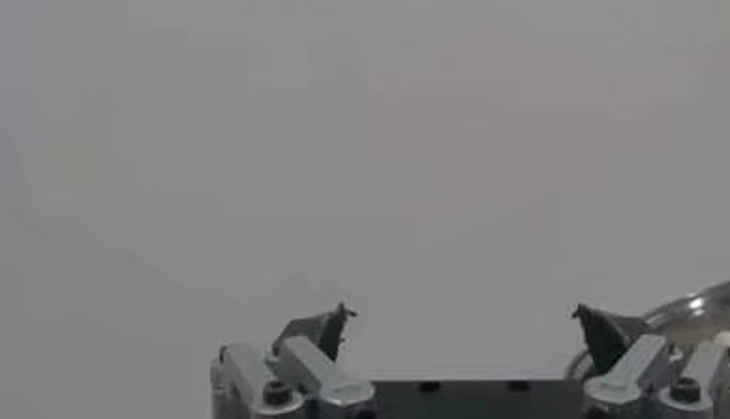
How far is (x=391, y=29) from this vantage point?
66.8 centimetres

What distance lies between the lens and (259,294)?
2.172 ft

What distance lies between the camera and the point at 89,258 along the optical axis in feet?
2.183

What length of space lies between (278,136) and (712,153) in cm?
48.6

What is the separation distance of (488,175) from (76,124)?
0.435 metres

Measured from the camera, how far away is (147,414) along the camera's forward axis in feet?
2.168

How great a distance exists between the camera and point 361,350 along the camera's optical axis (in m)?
0.658

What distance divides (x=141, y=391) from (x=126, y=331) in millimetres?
63

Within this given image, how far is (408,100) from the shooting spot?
66.6cm

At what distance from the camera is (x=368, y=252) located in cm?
66.1

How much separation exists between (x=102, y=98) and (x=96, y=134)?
3.8 centimetres

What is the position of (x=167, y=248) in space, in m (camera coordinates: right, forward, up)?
(-0.201, 0.664, -0.039)

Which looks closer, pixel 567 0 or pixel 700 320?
pixel 700 320

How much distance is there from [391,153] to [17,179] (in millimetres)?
383

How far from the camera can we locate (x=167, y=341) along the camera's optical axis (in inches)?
26.08

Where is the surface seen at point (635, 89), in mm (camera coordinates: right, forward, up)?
(307, 666, 136)

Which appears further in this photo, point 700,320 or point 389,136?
point 389,136

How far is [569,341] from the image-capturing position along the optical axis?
65.4cm

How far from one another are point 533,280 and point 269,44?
0.382 m

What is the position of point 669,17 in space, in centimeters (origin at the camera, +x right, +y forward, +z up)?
(35.2, 67.0, 22.1)
